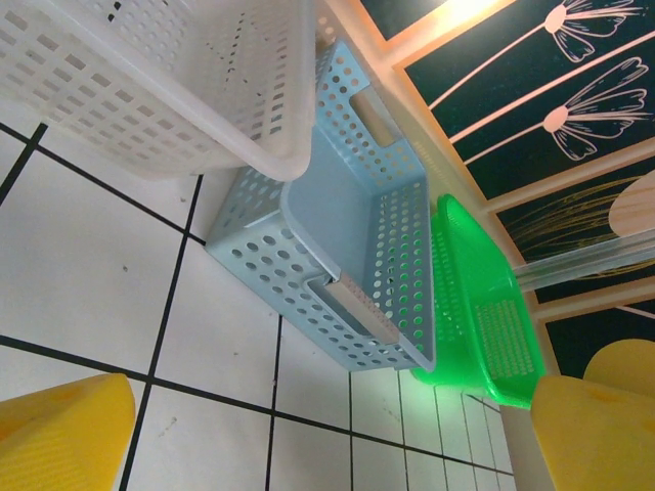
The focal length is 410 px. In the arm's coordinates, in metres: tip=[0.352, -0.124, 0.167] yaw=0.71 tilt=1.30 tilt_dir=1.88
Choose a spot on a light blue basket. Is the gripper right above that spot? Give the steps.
Light blue basket: at (285, 237)
Where the gripper would land: (24, 458)
Error right in the picture ≈ 0.070 m
Error up in the picture ≈ 0.127 m
Picture right, in the arm's axes = (cos(yaw), sin(yaw)) = (cos(0.71), sin(0.71)) = (0.758, 0.652)
Picture up, in the arm's axes = (-sin(yaw), cos(yaw)) = (-0.652, 0.758)
Move = error right × picture right + error up × picture up = 0.070 × (0.758, 0.652) + 0.127 × (-0.652, 0.758) = (-0.030, 0.142) m
Goal = tip + move = (0.352, -0.124) + (-0.030, 0.142) = (0.322, 0.018) m
Distance to move = √((-0.030)² + 0.142²) = 0.145 m
Lined up (within 0.02 m)? 0.145 ≥ 0.02, so no
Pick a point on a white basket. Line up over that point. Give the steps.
White basket: at (182, 87)
Where the gripper would land: (24, 458)
Error right in the picture ≈ -0.037 m (measured parallel to the ground, though from here the point appears right of the landing spot)
Error up in the picture ≈ 0.121 m
Picture right, in the arm's axes = (cos(yaw), sin(yaw)) = (cos(0.71), sin(0.71)) = (0.758, 0.652)
Picture up, in the arm's axes = (-sin(yaw), cos(yaw)) = (-0.652, 0.758)
Move = error right × picture right + error up × picture up = -0.037 × (0.758, 0.652) + 0.121 × (-0.652, 0.758) = (-0.107, 0.068) m
Goal = tip + move = (0.352, -0.124) + (-0.107, 0.068) = (0.245, -0.056) m
Distance to move = √((-0.107)² + 0.068²) = 0.127 m
Lined up before moving (within 0.02 m)? 0.127 ≥ 0.02, so no
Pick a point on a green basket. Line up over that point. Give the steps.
Green basket: at (465, 299)
Where the gripper would land: (24, 458)
Error right in the picture ≈ 0.317 m
Error up in the picture ≈ 0.184 m
Picture right, in the arm's axes = (cos(yaw), sin(yaw)) = (cos(0.71), sin(0.71)) = (0.758, 0.652)
Picture up, in the arm's axes = (-sin(yaw), cos(yaw)) = (-0.652, 0.758)
Move = error right × picture right + error up × picture up = 0.317 × (0.758, 0.652) + 0.184 × (-0.652, 0.758) = (0.120, 0.346) m
Goal = tip + move = (0.352, -0.124) + (0.120, 0.346) = (0.472, 0.222) m
Distance to move = √(0.120² + 0.346²) = 0.366 m
Lined up before moving (within 0.02 m)? 0.366 ≥ 0.02, so no
